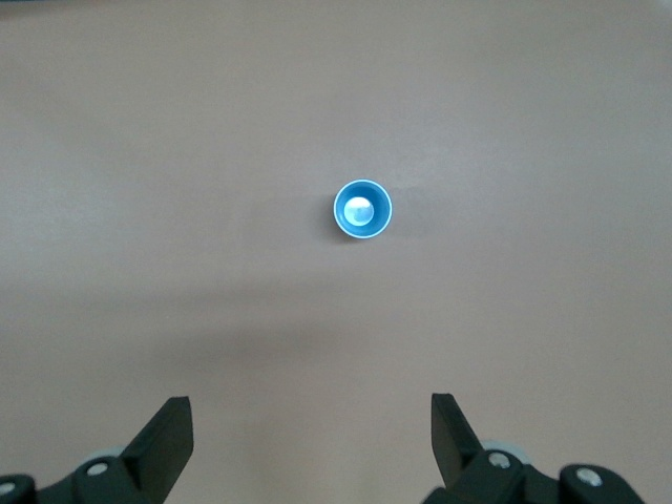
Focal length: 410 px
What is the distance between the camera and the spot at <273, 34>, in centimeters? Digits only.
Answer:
63.3
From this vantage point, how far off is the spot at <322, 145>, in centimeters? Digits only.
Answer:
64.7
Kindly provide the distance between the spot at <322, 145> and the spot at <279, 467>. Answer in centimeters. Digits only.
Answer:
54.7
